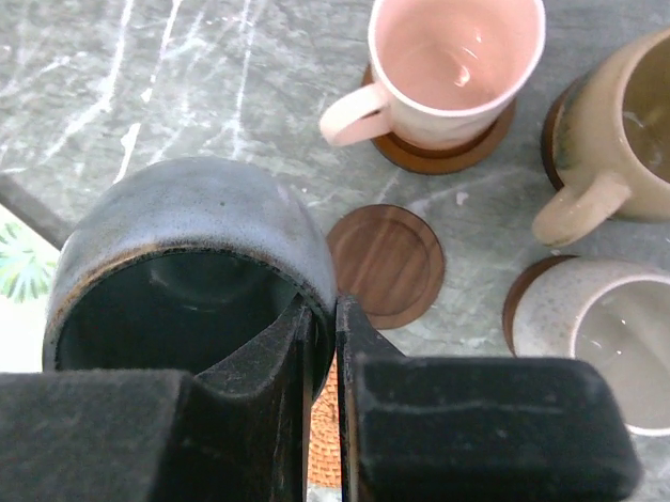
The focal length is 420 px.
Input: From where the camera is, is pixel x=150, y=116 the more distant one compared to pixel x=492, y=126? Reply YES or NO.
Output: YES
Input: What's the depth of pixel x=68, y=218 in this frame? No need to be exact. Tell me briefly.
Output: Estimated at 14 inches.
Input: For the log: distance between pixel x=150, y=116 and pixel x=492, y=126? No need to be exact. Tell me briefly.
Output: Looks like 10 inches.
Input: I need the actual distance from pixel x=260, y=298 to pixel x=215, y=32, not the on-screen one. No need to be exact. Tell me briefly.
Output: Just about 10 inches.
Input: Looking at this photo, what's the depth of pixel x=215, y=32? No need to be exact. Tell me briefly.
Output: Estimated at 13 inches.
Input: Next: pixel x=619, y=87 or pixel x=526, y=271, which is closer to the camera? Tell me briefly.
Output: Pixel x=619, y=87, by the look of it.
